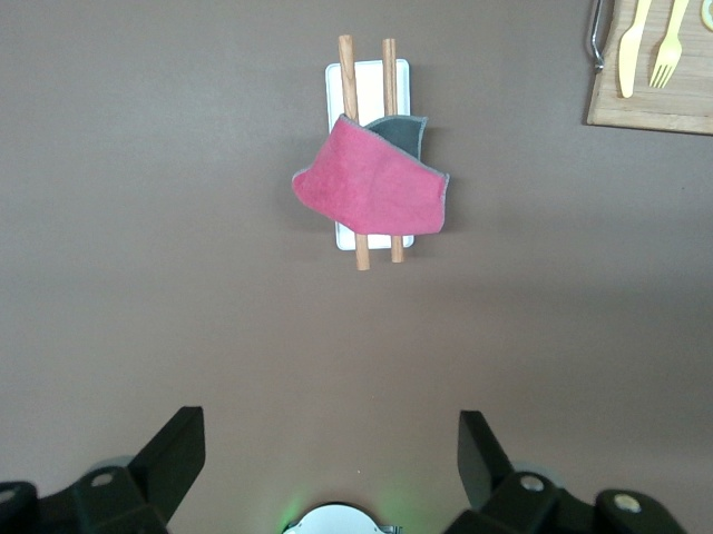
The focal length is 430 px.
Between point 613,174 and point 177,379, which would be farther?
point 177,379

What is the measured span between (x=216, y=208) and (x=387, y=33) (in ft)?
1.06

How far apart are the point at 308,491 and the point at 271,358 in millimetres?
243

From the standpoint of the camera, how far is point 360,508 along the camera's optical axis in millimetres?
716

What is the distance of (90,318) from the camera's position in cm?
65.2

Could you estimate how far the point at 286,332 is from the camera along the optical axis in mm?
644

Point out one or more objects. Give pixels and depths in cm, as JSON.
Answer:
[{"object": "crimson cloth", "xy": [374, 188], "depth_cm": 46.4}, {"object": "wooden cutting board", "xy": [667, 110], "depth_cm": 53.5}, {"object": "narrow white tray", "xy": [370, 90], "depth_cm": 55.0}]

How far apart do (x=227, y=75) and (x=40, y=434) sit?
651 millimetres

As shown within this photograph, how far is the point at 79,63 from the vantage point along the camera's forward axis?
0.56 m

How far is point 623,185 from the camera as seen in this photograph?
1.881 feet

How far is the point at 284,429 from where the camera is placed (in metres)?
0.69

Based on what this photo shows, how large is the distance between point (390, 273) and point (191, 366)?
340 mm

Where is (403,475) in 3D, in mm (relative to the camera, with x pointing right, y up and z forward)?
(71, -331, 697)

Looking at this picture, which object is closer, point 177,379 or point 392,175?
point 392,175

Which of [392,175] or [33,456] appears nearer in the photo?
[392,175]

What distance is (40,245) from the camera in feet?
2.06

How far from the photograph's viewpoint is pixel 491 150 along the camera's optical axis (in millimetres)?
570

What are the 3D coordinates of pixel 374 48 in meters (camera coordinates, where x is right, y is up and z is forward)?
(0.019, 0.284, 0.546)
